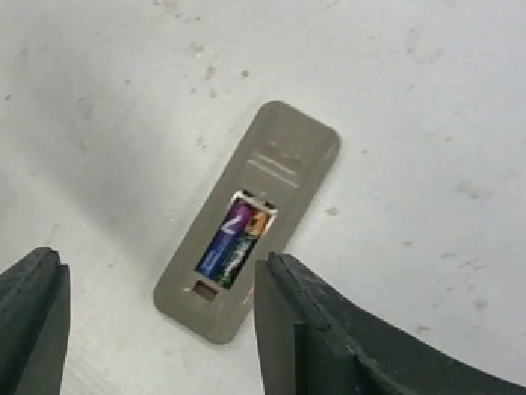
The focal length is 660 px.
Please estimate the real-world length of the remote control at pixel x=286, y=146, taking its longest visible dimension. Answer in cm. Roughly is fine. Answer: 13 cm
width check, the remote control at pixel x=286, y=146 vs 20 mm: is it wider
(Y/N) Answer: Y
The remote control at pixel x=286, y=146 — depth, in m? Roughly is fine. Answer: 0.35 m
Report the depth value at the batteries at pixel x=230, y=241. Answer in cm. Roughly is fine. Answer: 35 cm
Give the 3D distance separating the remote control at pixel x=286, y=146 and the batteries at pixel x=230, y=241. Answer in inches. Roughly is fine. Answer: 2 in
